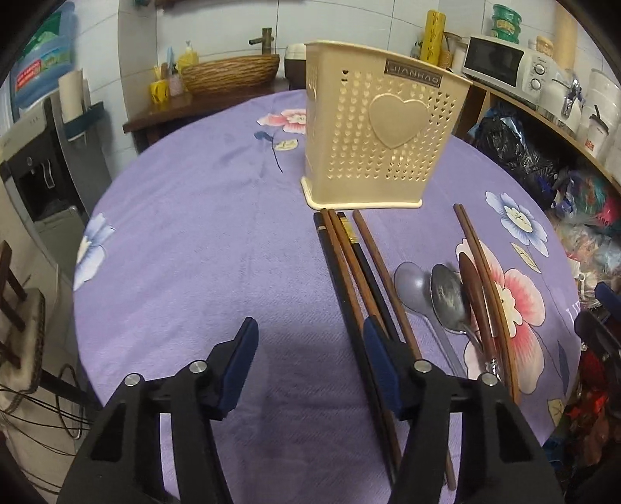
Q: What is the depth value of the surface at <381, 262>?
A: Approximately 18.2 cm.
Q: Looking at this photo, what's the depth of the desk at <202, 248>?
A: It's about 18.1 cm away.
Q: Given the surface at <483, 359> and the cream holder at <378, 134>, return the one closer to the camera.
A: The surface at <483, 359> sits closer.
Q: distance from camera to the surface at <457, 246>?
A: Around 20.7 cm.
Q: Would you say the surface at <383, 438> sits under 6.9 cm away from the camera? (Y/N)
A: N.
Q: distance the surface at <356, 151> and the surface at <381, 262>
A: 9.4 cm or so.
